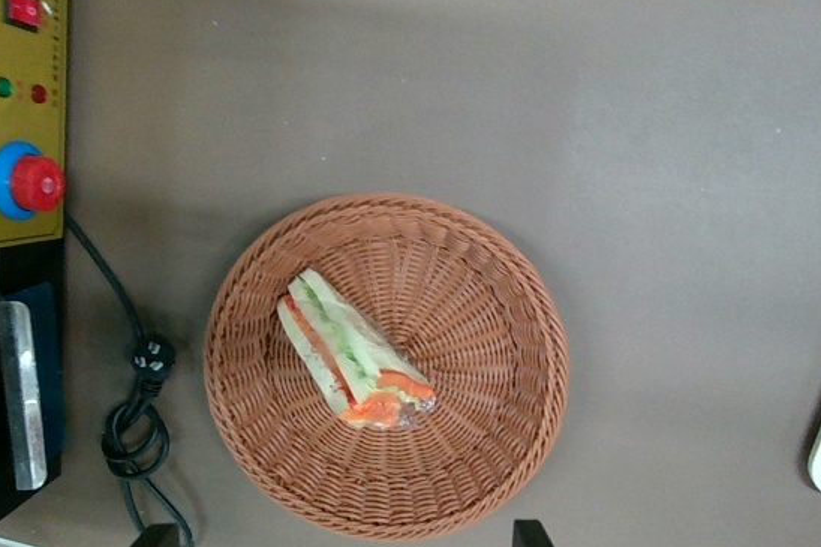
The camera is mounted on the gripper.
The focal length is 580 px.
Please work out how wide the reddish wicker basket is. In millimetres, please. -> 293 mm
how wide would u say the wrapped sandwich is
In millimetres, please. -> 61 mm
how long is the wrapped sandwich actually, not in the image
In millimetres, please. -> 147 mm
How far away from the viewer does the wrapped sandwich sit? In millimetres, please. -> 433 mm
